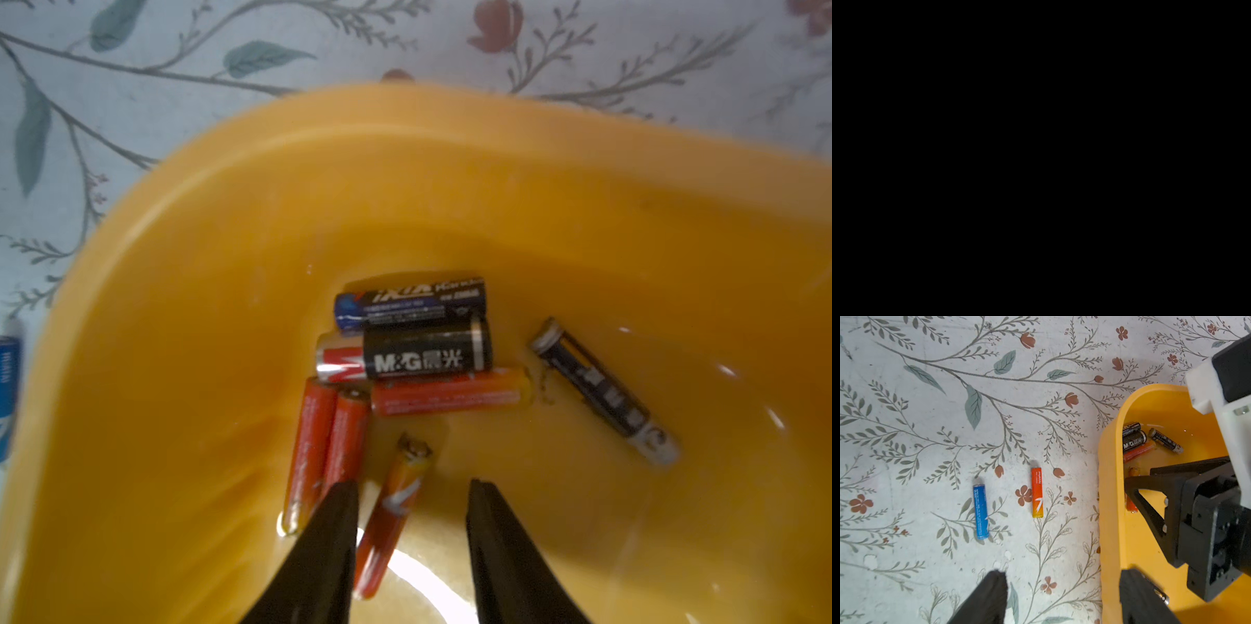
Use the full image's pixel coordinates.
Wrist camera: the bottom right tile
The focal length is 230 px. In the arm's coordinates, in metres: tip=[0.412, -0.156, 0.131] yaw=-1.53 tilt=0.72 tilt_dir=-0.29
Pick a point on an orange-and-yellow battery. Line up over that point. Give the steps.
Orange-and-yellow battery: pixel (1037, 493)
Going straight down, the gripper lands at: (1032, 537)
Offset right in the picture ≈ 0.001 m
Offset up in the picture ≈ 0.036 m
Picture right, in the arm's axes = (cos(yaw), sin(yaw)) = (cos(-1.53), sin(-1.53)) = (0.041, -0.999)
Picture up, in the arm's axes = (-sin(yaw), cos(yaw)) = (0.999, 0.041)
Move = offset right * picture right + offset up * picture up = 0.001 * (0.041, -0.999) + 0.036 * (0.999, 0.041) = (0.036, 0.000) m
New position = tip + move = (0.412, -0.156) + (0.036, 0.000) = (0.448, -0.156) m
Length of the move = sqrt(0.036^2 + 0.000^2) = 0.036 m
Lined up already (within 0.02 m)? 0.036 >= 0.02, so no
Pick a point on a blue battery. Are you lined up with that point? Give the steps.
Blue battery: pixel (981, 513)
Going straight down, the gripper lands at: (1032, 537)
Offset right in the picture ≈ -0.045 m
Offset up in the picture ≈ 0.021 m
Picture right, in the arm's axes = (cos(yaw), sin(yaw)) = (cos(-1.53), sin(-1.53)) = (0.041, -0.999)
Picture up, in the arm's axes = (-sin(yaw), cos(yaw)) = (0.999, 0.041)
Move = offset right * picture right + offset up * picture up = -0.045 * (0.041, -0.999) + 0.021 * (0.999, 0.041) = (0.019, 0.046) m
New position = tip + move = (0.412, -0.156) + (0.019, 0.046) = (0.431, -0.110) m
Length of the move = sqrt(0.019^2 + 0.046^2) = 0.050 m
Lined up (within 0.02 m)? 0.050 >= 0.02, so no
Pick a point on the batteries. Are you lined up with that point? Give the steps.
Batteries: pixel (1134, 440)
Going straight down, the gripper lands at: (1032, 537)
Offset right in the picture ≈ 0.103 m
Offset up in the picture ≈ 0.089 m
Picture right, in the arm's axes = (cos(yaw), sin(yaw)) = (cos(-1.53), sin(-1.53)) = (0.041, -0.999)
Picture up, in the arm's axes = (-sin(yaw), cos(yaw)) = (0.999, 0.041)
Move = offset right * picture right + offset up * picture up = 0.103 * (0.041, -0.999) + 0.089 * (0.999, 0.041) = (0.093, -0.099) m
New position = tip + move = (0.412, -0.156) + (0.093, -0.099) = (0.505, -0.255) m
Length of the move = sqrt(0.093^2 + (-0.099)^2) = 0.136 m
Lined up (within 0.02 m)? 0.136 >= 0.02, so no
